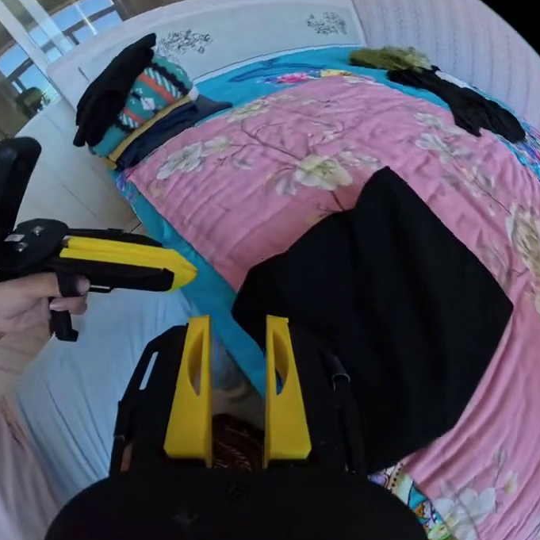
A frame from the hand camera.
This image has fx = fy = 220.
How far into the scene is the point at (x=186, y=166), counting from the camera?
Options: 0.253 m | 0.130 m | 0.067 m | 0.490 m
0.490 m
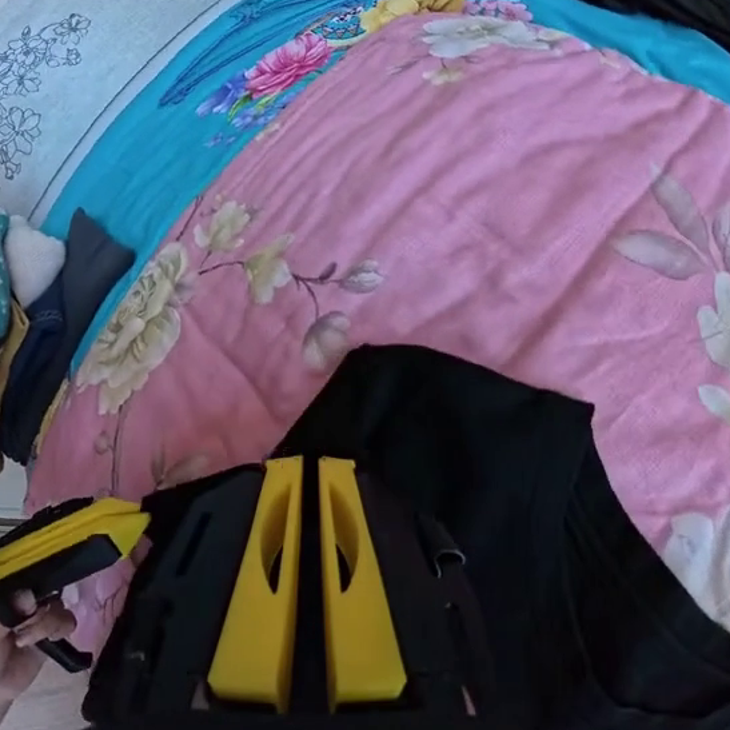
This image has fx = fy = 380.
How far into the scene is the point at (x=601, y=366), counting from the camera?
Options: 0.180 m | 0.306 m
0.180 m
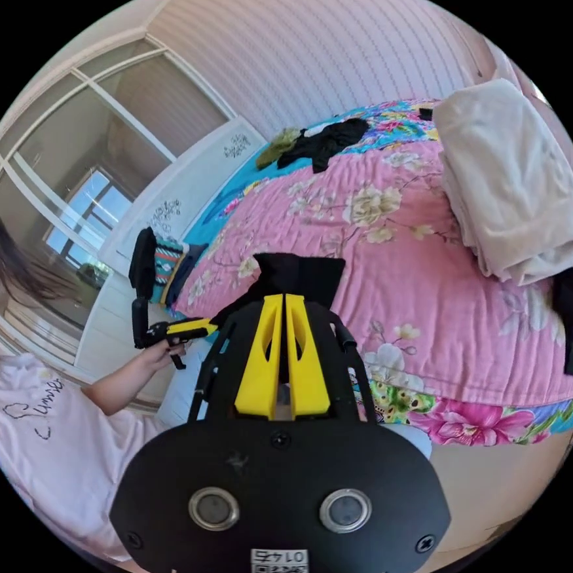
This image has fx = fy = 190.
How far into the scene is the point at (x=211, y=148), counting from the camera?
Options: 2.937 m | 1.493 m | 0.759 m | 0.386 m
1.493 m
